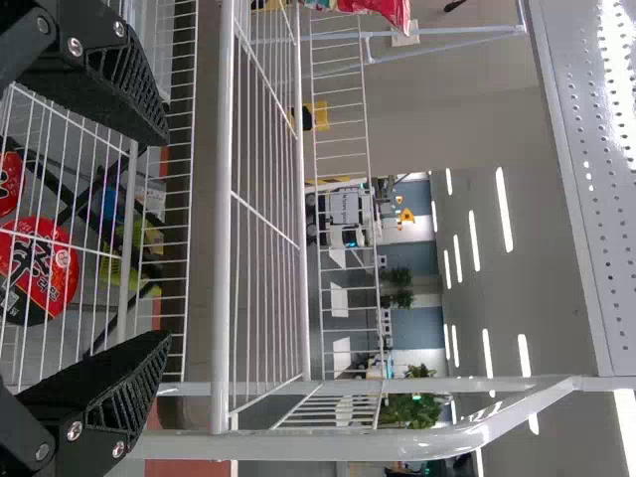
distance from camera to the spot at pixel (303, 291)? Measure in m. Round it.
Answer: 0.52 meters.
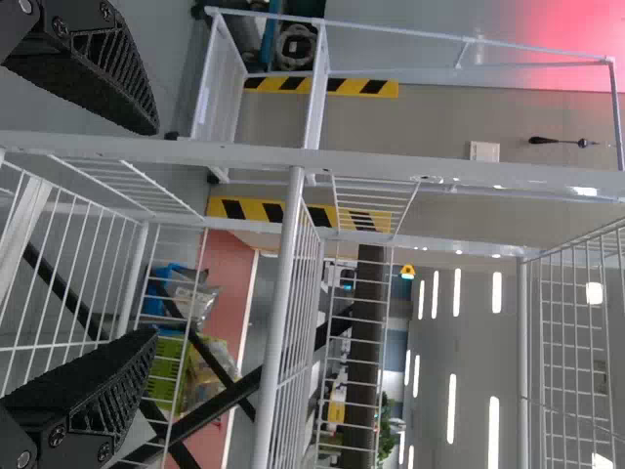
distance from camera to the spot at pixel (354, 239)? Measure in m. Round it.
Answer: 0.55 meters.
